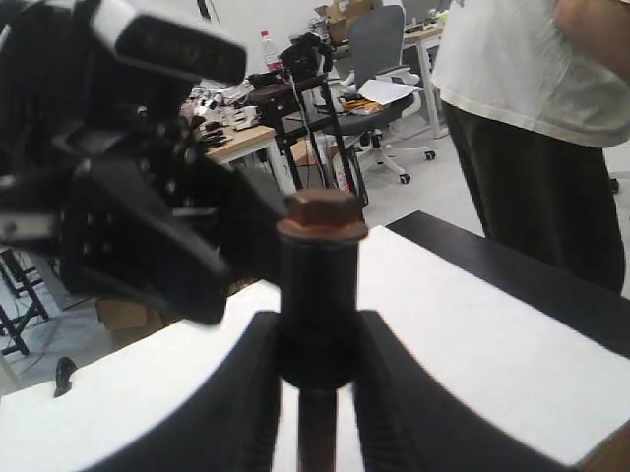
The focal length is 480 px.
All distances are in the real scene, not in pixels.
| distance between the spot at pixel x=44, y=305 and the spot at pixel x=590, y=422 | 300cm |
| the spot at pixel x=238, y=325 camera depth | 65cm |
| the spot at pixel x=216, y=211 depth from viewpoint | 24cm |
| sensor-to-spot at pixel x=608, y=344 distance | 44cm |
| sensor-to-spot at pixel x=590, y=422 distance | 38cm |
